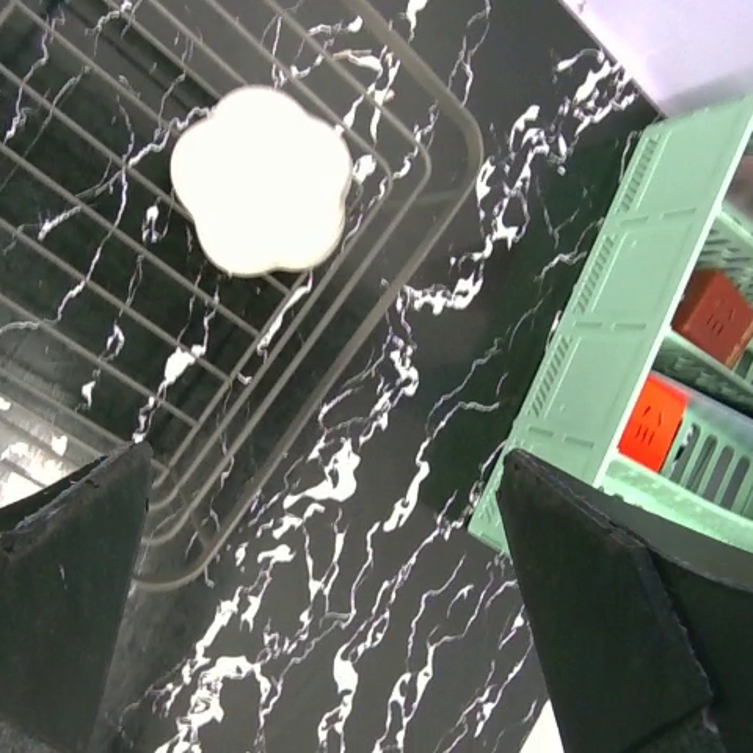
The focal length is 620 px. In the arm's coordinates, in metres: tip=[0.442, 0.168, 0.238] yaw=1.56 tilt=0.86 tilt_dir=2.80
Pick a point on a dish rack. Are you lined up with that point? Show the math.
Dish rack: at (8, 242)
Where the gripper would land if lowered straight down: (192, 392)
Gap right in the picture ≈ -0.093 m
Gap up in the picture ≈ 0.083 m
Picture right, in the arm's axes = (cos(yaw), sin(yaw)) = (cos(1.56), sin(1.56)) = (0.011, 1.000)
Picture up, in the arm's axes = (-sin(yaw), cos(yaw)) = (-1.000, 0.011)
Move = gap right × picture right + gap up × picture up = -0.093 × (0.011, 1.000) + 0.083 × (-1.000, 0.011) = (-0.084, -0.092) m
Goal = tip + move = (0.442, 0.168) + (-0.084, -0.092) = (0.358, 0.076) m
Distance to move = √((-0.084)² + (-0.092)²) = 0.125 m
Lined up (within 0.02 m)? 0.125 ≥ 0.02, so no
